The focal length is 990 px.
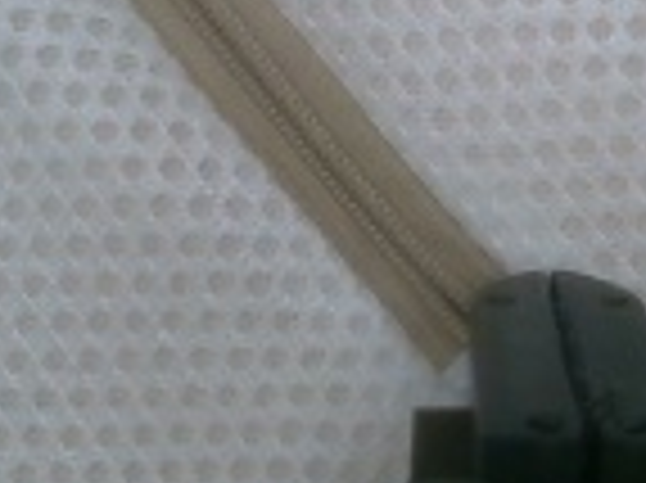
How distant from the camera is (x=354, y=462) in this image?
0.312ft

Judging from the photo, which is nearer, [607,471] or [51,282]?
[607,471]

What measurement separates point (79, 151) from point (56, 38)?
1.4 centimetres

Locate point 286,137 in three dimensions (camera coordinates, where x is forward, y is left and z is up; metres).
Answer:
(0.119, 0.004, 0.012)

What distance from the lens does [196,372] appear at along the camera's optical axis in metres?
0.114

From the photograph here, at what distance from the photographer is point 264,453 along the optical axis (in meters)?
0.099

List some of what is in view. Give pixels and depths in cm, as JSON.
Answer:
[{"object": "zipper", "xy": [232, 24], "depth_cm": 12.5}]

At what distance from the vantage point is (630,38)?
111mm

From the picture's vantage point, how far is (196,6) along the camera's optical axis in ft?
0.413

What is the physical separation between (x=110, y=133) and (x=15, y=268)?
19 millimetres

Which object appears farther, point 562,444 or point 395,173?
point 395,173

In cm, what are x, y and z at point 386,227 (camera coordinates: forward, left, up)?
(11.5, -0.8, 0.1)

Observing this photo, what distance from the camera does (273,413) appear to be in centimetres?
10.3

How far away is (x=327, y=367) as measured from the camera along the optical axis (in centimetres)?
10.3

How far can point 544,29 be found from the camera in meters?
0.113
